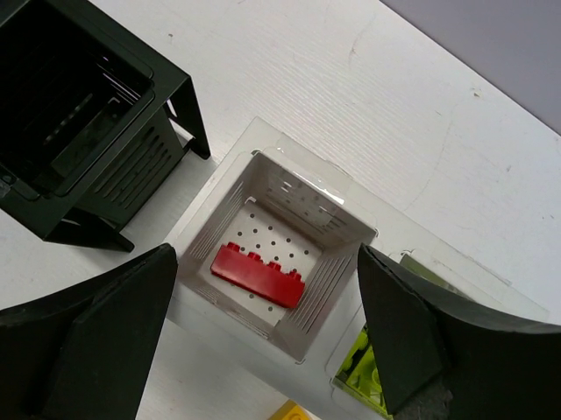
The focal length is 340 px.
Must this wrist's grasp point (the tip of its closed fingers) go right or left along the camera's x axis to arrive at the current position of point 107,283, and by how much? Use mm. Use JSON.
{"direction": "left", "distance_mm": 44}

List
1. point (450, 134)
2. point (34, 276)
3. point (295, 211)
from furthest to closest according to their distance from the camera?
point (450, 134), point (34, 276), point (295, 211)

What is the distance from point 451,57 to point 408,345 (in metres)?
0.352

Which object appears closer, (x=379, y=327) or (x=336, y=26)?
(x=379, y=327)

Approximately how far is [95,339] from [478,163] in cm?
35.5

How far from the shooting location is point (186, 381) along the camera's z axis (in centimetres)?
27.2

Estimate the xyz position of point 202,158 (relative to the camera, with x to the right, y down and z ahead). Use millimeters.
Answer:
(-69, -50, 302)

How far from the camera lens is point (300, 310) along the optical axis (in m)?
0.229

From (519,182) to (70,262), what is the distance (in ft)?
1.366

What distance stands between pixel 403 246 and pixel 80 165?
163 mm

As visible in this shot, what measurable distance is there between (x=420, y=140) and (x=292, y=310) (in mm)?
205

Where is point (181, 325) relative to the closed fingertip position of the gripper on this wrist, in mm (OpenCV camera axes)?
(-39, 34, 6)

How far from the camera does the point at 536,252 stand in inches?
12.83

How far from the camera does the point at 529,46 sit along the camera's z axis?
0.298 meters

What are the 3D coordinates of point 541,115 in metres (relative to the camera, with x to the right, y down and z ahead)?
(0.265, -0.102, 0.345)

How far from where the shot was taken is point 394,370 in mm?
103

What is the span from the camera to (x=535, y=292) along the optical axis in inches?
12.57

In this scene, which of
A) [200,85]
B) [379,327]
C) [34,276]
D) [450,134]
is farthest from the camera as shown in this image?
[450,134]

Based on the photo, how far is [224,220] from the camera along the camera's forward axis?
0.218m

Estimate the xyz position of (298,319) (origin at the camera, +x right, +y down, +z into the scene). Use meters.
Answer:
(0.011, 0.066, 0.215)

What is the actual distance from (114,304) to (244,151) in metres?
0.100

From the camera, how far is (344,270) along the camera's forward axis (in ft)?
0.608

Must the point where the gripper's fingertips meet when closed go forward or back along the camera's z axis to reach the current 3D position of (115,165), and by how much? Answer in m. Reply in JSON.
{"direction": "forward", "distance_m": 0.028}

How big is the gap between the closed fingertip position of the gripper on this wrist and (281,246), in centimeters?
12.3

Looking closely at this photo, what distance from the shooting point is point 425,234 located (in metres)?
0.178

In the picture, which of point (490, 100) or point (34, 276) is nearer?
point (34, 276)

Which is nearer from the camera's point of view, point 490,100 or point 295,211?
point 295,211
